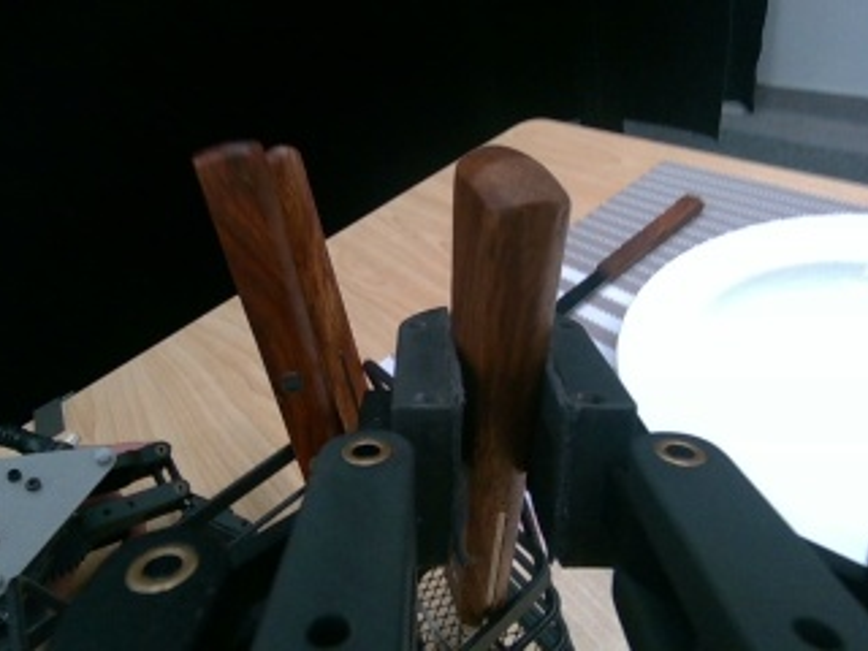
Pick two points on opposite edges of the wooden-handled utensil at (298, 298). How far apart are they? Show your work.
Real span ≈ 2.6 cm
Opposite edges: (247, 316), (337, 286)
Span in pixels = √((337 - 247)² + (316 - 286)²) = 95 px
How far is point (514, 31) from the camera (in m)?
1.414
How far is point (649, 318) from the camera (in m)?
0.309
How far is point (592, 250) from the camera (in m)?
0.422
